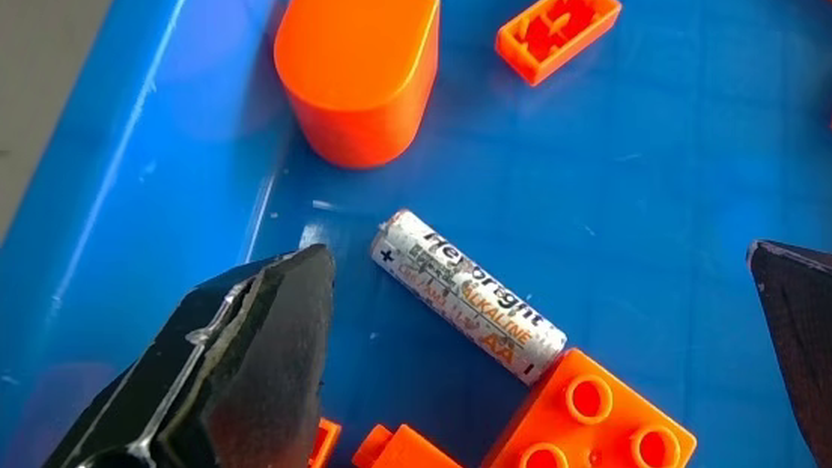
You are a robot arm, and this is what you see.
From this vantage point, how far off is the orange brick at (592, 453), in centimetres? The orange brick at (592, 453) sits about 11.1 cm away.
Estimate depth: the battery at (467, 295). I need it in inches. The battery at (467, 295) sits about 4.9 in away.
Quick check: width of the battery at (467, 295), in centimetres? Best guess: 1.3 cm.
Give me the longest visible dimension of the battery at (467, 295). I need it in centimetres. 4.6 cm end to end.
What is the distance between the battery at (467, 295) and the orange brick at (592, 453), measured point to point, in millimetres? That's roughly 39 mm.
